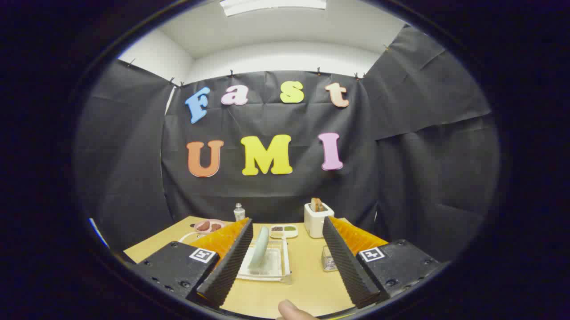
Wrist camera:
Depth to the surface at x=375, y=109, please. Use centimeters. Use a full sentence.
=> In camera coordinates, the surface at x=375, y=109 has a depth of 93.4 centimeters.
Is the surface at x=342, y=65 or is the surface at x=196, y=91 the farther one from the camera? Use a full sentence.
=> Of the surface at x=342, y=65 and the surface at x=196, y=91, the one with the larger depth is the surface at x=342, y=65.
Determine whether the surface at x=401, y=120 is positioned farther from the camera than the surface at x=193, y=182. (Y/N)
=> N
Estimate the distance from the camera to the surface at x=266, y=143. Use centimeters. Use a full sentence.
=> The distance between the lens and the surface at x=266, y=143 is 97.9 centimeters.
